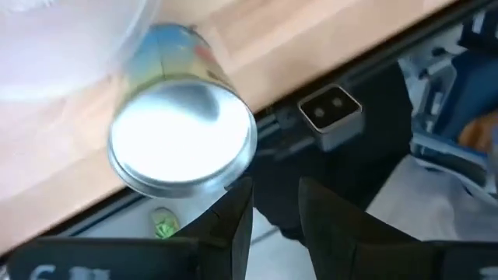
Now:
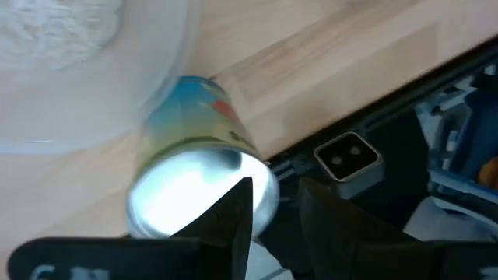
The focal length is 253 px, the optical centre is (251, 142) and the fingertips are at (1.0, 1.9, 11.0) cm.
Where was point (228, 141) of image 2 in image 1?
[206, 78]
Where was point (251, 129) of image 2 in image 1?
[234, 80]
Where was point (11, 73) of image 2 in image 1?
out of view
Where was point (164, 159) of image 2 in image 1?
[142, 94]
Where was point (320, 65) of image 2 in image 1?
[303, 14]
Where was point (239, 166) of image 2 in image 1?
[217, 108]
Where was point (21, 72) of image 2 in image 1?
out of view
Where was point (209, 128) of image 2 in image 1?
[187, 68]
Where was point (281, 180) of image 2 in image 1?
[266, 136]
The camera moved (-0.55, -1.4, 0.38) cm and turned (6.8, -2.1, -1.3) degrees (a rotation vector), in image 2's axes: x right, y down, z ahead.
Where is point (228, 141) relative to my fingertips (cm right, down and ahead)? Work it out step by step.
Match in image 1: (206, 78)
Lens distortion: small
Corrected for the turn = (206, 78) rotated by (-6.8, 2.1, 1.3) degrees = (218, 109)
Parallax in y = 109 - 141 = -32 px
Pixels from centre = 109 - 142 = -33 px
Depth = (focal length × move down - pixels from centre × move ahead) / parallax = (253 × (-1.4) - (-33) × 0.38) / (-32) = (-354.2 - (-12.54)) / (-32) = -341.66 / (-32) = 10.7 cm
Right of the camera = (x - centre x) × depth / focal length = (228 - 251) × 10.7 / 253 = -1.0 cm
Down from the camera = (y - centre y) × depth / focal length = (141 - 142) × 10.7 / 253 = 0.0 cm
Offset = (right, down, depth) - fingertips = (-1.0, 0.0, 10.7) - (1.0, 1.9, 11.0) = (-2.0, -1.9, -0.3) cm
Between the fingers? no
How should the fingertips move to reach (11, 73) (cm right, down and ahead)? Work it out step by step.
Match in image 1: out of view, so can't triangulate
Depth by eye ≈ 13.7 cm
Right of the camera ≈ -13.2 cm
Down from the camera ≈ -3.8 cm
Offset = (right, down, depth) - fingertips = (-13.2, -3.8, 13.7) - (1.0, 1.9, 11.0) = (-14.2, -5.7, 2.7) cm
Between the fingers? no
